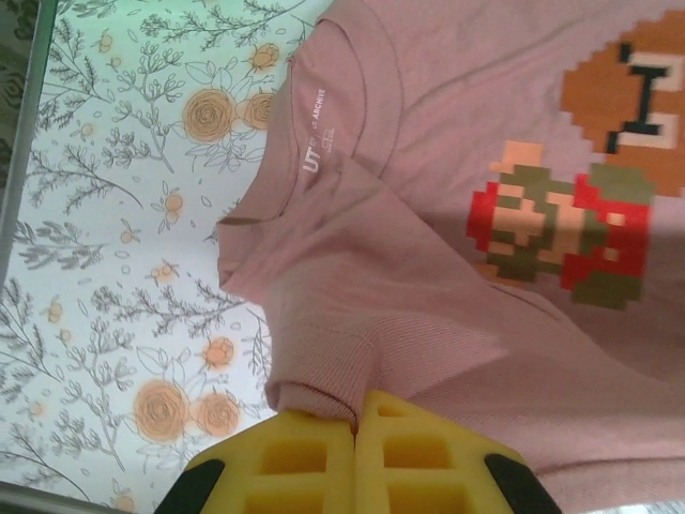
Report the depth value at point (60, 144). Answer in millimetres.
309 millimetres.
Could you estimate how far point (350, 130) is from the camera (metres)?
0.267 metres.
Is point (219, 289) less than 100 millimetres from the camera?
No.
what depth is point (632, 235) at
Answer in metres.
0.232 metres.
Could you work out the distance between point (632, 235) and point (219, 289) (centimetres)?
25.0 centimetres.
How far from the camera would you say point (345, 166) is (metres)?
0.258 metres.
